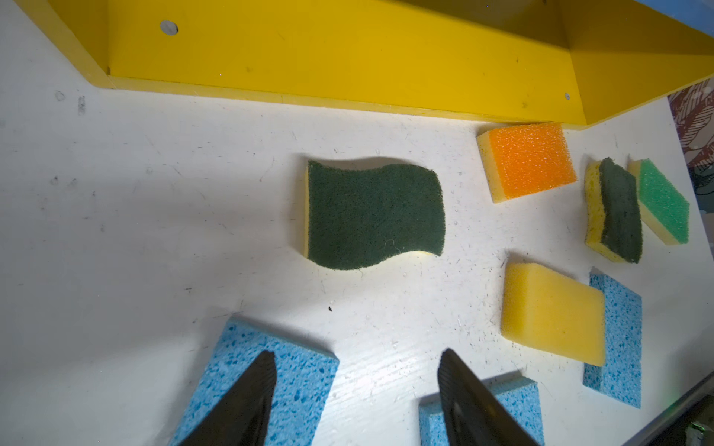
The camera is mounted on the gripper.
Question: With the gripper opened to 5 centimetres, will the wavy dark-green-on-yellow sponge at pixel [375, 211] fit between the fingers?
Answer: Nope.

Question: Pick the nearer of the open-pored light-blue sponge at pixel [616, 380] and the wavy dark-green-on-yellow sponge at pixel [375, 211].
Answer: wavy dark-green-on-yellow sponge

